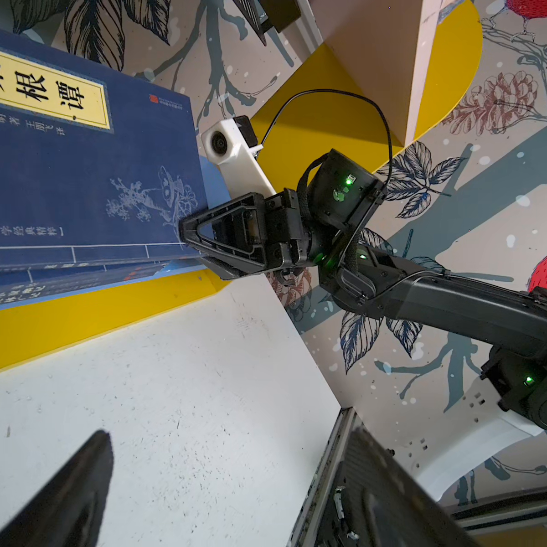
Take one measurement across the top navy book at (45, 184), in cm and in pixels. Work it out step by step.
Physical size ≈ 12.8 cm
Edge pixels: (37, 43), (50, 265)
Size in pixels = √((50 - 37)² + (265 - 43)²) = 222 px
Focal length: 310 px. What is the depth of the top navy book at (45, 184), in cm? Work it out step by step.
Distance from the camera = focal length · physical size / size in pixels = 310 · 12.8 / 222 = 17.9 cm
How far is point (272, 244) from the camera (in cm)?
26.5
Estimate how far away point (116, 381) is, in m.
0.36
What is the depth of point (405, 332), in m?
0.74
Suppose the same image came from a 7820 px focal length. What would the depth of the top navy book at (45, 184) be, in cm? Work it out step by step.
Distance from the camera = focal length · physical size / size in pixels = 7820 · 12.8 / 222 = 450.9 cm
